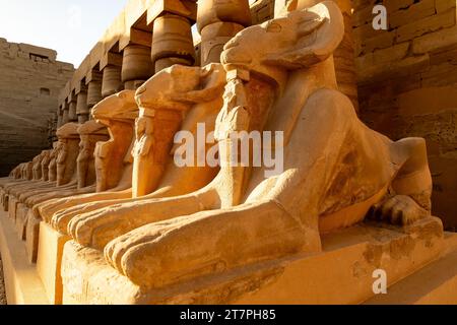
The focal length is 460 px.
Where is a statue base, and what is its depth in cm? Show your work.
Pixel: (51, 261)
Opposite edges: (47, 223), (53, 303)
Apparent span = √((53 - 47)² + (303 - 223)²) = 80 px
Physical span ≈ 70.0 cm
Depth = focal length × physical span / apparent span = 460 × 70.0 / 80 = 402.5 cm
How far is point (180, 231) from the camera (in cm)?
303.1
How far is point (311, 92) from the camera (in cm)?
397.5
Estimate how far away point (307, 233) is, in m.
3.41
